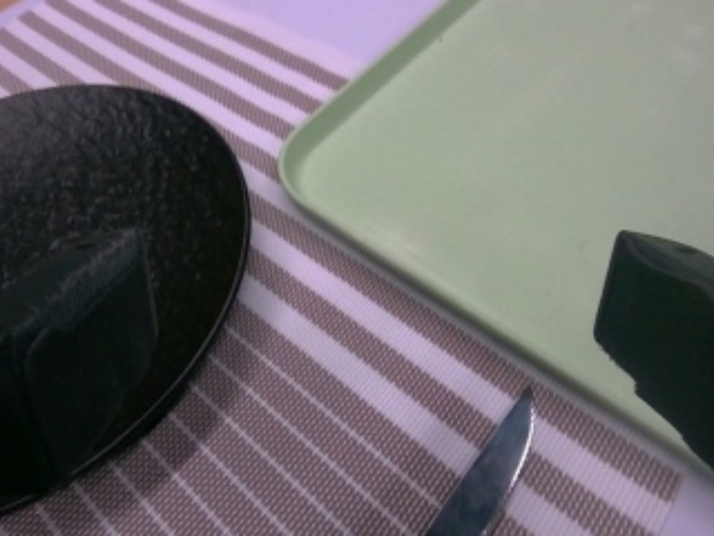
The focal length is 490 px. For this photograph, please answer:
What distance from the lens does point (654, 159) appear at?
0.748 feet

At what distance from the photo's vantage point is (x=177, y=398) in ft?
0.599

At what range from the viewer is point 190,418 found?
0.584 feet

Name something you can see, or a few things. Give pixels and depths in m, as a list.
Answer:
- knife [491,470]: 0.162 m

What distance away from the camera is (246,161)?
0.245 metres

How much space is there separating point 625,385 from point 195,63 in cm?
28.0

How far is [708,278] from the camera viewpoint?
0.075m

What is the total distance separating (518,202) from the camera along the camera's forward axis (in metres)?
0.219

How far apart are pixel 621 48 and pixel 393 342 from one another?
21.6cm

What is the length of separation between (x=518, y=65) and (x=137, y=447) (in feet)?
0.858

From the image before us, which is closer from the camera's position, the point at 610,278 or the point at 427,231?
the point at 610,278

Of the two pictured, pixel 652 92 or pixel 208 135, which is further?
pixel 652 92

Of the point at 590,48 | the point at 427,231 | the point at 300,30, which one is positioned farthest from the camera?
the point at 300,30

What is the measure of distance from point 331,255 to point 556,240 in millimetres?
96

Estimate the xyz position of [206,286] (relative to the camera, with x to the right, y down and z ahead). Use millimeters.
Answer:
(-59, 7, 187)

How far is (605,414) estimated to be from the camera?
173 millimetres

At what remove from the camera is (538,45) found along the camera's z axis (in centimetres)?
27.5

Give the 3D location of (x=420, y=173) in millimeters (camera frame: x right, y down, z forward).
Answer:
(30, -45, 231)
